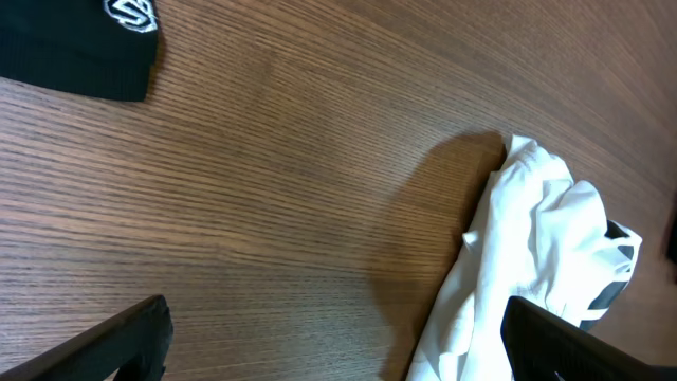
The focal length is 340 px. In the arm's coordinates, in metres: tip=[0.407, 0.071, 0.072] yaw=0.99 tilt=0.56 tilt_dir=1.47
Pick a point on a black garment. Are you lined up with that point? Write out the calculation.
Black garment: pixel (71, 51)
Where the gripper would land: (250, 227)
Offset right in the image ≈ -0.061 m
Offset up in the image ≈ 0.073 m
Image right, in the arm's axes = (cos(yaw), sin(yaw)) = (cos(0.99), sin(0.99)) = (0.549, 0.836)
Image up, in the arm's axes = (-sin(yaw), cos(yaw)) = (-0.836, 0.549)
Move = offset right × image right + offset up × image up = -0.061 × (0.549, 0.836) + 0.073 × (-0.836, 0.549) = (-0.095, -0.011) m
Goal = tip + move = (0.407, 0.071) + (-0.095, -0.011) = (0.312, 0.060) m
Distance to move = √((-0.095)² + (-0.011)²) = 0.096 m
Lined up (within 0.02 m)? 0.096 ≥ 0.02, so no
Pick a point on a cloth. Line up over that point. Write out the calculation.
Cloth: pixel (540, 254)
Where the gripper would land: (250, 227)
Offset right in the image ≈ 0.181 m
Offset up in the image ≈ -0.033 m
Image right, in the arm's axes = (cos(yaw), sin(yaw)) = (cos(0.99), sin(0.99)) = (0.549, 0.836)
Image up, in the arm's axes = (-sin(yaw), cos(yaw)) = (-0.836, 0.549)
Move = offset right × image right + offset up × image up = 0.181 × (0.549, 0.836) + (-0.033) × (-0.836, 0.549) = (0.127, 0.133) m
Goal = tip + move = (0.407, 0.071) + (0.127, 0.133) = (0.534, 0.204) m
Distance to move = √(0.127² + 0.133²) = 0.184 m
Lined up to begin with (within 0.02 m)? 0.184 ≥ 0.02, so no
